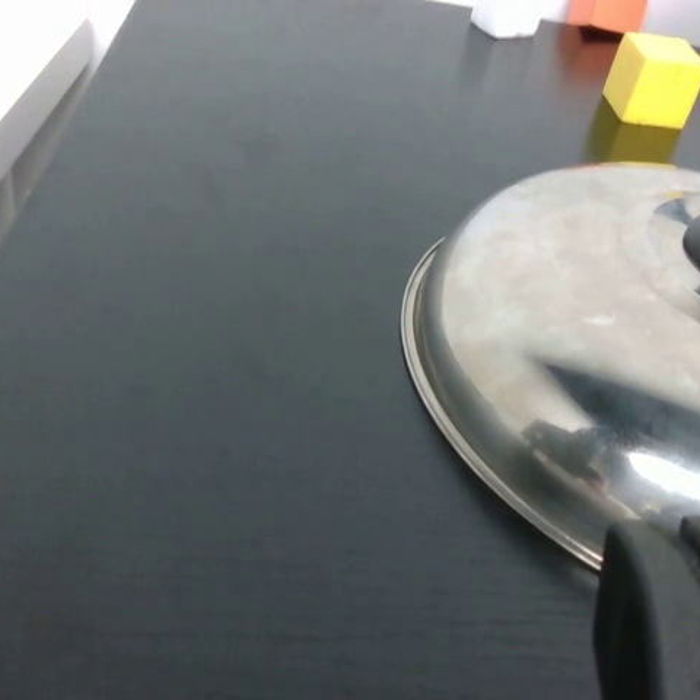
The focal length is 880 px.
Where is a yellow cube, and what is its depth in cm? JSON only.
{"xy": [658, 73], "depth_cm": 47.4}
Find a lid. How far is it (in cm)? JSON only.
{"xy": [600, 331], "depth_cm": 25.3}
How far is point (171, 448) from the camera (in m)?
0.244
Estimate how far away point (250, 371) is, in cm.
27.5
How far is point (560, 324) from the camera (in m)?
0.259
